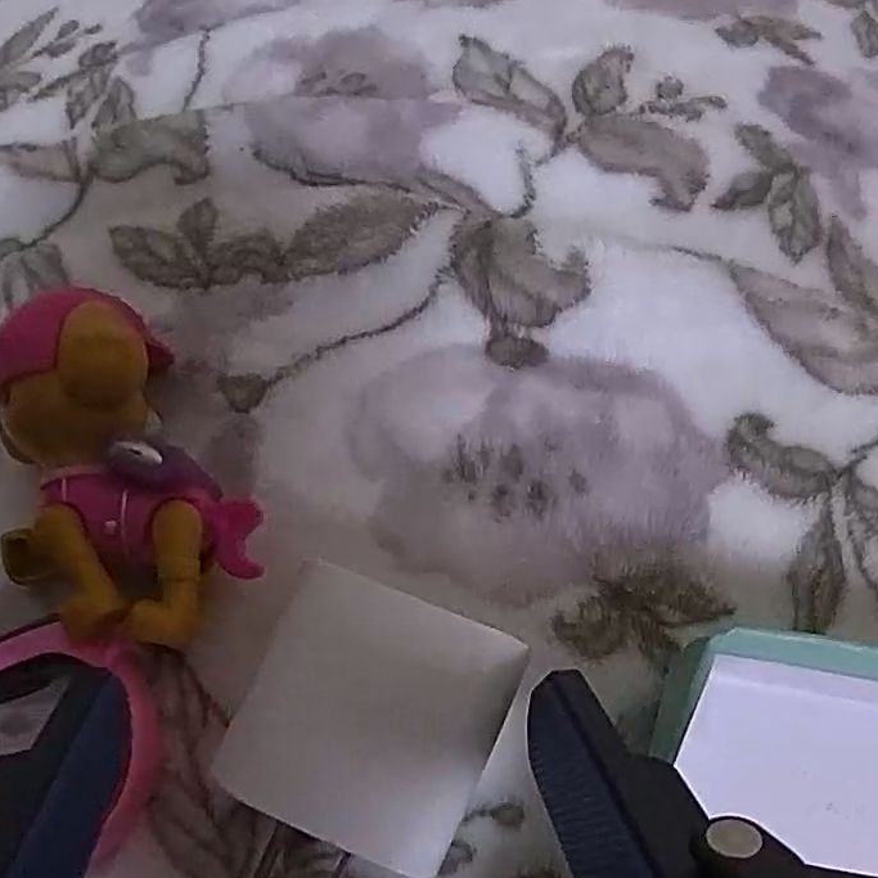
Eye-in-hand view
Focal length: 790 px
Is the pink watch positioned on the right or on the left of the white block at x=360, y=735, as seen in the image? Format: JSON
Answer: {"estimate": "left"}
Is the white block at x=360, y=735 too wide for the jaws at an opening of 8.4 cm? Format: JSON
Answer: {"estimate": false}
